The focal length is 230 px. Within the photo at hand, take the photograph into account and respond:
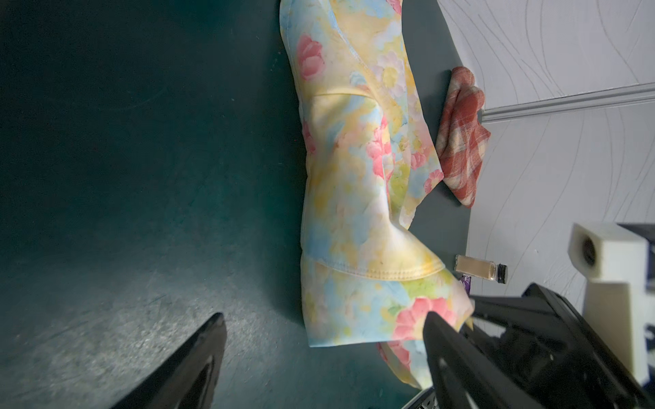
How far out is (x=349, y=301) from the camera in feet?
0.553

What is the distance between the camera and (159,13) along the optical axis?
14.2 cm

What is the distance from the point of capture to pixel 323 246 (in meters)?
0.180

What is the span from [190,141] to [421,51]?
0.402 meters

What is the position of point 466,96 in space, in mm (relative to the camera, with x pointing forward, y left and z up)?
(450, -277, 187)

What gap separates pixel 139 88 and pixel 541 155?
2.763ft

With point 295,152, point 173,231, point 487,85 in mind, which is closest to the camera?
point 173,231

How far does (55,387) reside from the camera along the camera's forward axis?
0.118m

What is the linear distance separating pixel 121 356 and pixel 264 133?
16.6 cm

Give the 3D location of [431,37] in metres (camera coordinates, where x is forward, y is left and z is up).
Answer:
(0.422, -0.196, 0.278)

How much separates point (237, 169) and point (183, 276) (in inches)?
3.15

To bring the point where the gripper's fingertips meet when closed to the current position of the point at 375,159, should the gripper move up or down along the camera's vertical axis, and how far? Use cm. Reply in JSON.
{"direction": "up", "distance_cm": 7.8}

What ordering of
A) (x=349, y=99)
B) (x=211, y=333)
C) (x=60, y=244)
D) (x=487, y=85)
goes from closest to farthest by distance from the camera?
(x=211, y=333), (x=60, y=244), (x=349, y=99), (x=487, y=85)

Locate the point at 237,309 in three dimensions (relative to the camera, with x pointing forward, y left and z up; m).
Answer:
(0.185, 0.071, -0.084)

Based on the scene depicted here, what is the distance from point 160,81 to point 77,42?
0.036 meters

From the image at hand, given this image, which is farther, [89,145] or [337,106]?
[337,106]

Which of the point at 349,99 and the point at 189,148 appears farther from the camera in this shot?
the point at 349,99

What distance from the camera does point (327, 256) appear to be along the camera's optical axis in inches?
6.97

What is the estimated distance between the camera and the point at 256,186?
7.54 inches

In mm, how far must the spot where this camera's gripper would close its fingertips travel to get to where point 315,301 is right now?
92

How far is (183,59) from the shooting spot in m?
0.152

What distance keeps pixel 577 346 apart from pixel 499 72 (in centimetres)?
62.7

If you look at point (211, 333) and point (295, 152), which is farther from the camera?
point (295, 152)

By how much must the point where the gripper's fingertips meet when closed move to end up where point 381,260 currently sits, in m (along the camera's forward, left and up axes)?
(0.068, -0.041, 0.010)

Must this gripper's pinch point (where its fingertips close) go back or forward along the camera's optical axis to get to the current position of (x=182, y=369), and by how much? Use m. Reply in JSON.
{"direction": "back", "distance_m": 0.027}

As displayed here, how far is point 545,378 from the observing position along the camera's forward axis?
0.161 metres

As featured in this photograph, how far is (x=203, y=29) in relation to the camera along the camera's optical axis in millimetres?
159
